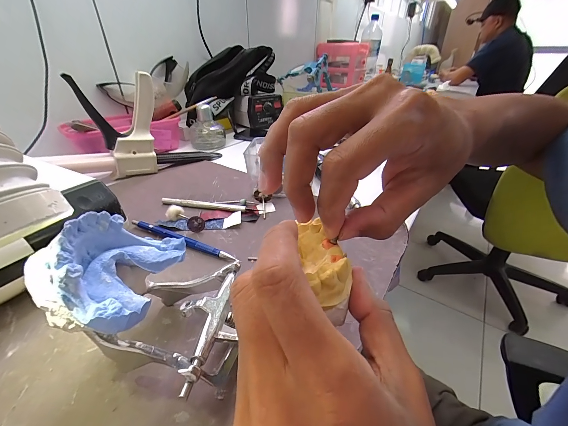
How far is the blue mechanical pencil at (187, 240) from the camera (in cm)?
26.2
